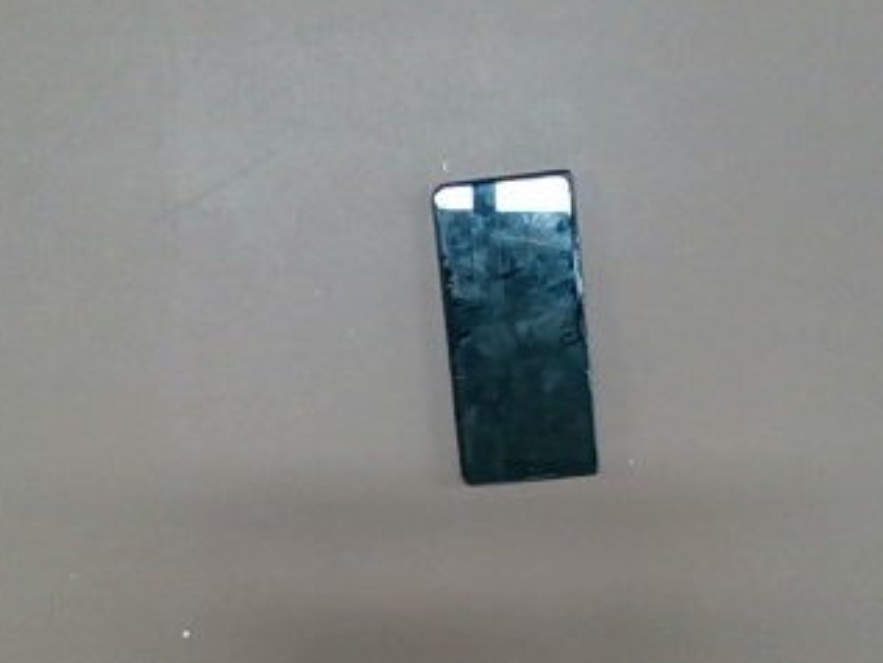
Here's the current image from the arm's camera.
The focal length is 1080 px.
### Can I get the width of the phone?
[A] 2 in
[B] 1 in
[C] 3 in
[C] 3 in

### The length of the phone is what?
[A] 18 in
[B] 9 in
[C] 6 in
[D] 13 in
[C] 6 in

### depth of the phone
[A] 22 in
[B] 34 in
[A] 22 in

